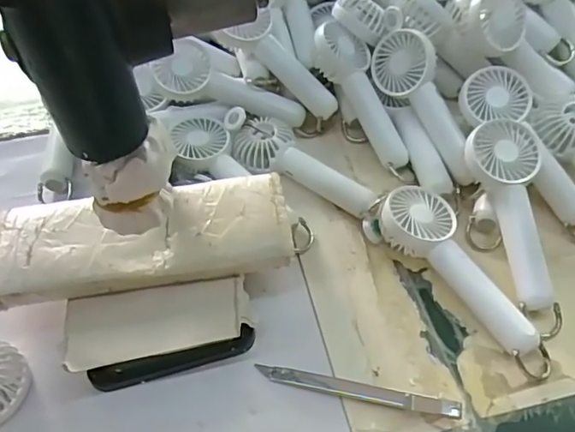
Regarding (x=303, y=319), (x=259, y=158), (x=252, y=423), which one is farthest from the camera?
(x=259, y=158)

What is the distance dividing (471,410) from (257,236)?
0.18 meters

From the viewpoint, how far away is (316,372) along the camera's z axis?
0.37m

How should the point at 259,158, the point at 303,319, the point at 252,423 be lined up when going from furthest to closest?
the point at 259,158
the point at 303,319
the point at 252,423

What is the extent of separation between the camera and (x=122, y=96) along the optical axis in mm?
263

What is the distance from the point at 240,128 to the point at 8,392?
0.893 ft

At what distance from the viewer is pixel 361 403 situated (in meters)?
0.35

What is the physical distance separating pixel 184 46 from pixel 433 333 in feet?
1.09

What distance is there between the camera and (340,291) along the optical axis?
40.4 centimetres

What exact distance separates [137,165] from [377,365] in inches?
8.41

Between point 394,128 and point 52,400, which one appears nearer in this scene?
point 52,400

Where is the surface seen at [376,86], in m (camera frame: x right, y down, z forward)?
(0.082, -0.119, 0.483)

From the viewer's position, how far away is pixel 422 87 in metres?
0.46

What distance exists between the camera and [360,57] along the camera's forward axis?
0.49 meters

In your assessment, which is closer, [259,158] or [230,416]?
[230,416]

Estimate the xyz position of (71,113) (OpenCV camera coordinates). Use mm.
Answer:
(-105, -50, 255)

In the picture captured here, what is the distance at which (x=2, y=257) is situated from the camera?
14.36 inches

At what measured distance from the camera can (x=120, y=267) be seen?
36.6cm

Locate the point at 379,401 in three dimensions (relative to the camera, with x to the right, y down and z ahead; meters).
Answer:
(0.062, 0.125, 0.355)

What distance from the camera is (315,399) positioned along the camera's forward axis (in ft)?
1.17

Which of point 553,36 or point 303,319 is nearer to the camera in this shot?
point 303,319

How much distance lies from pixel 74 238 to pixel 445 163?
30.7 centimetres

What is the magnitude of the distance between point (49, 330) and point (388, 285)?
0.823ft
